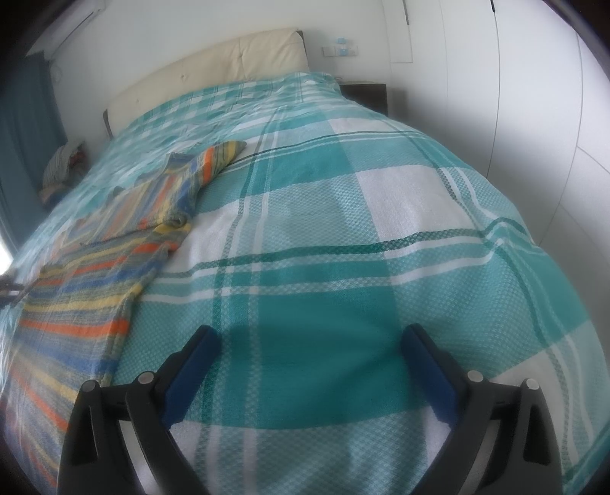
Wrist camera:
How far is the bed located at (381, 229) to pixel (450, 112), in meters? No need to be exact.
~1.21 m
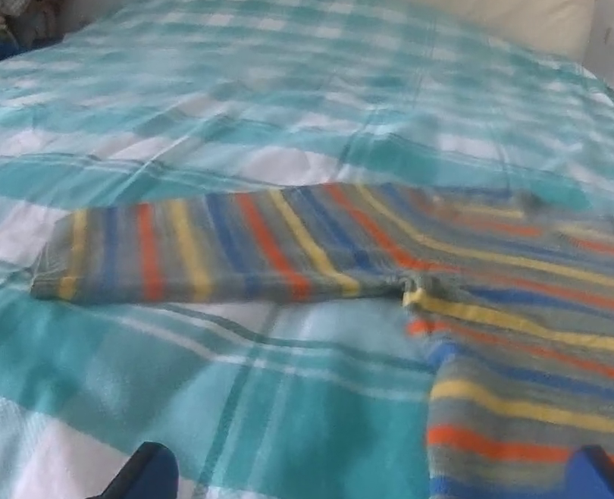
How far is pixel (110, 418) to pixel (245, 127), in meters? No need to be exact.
~0.40 m
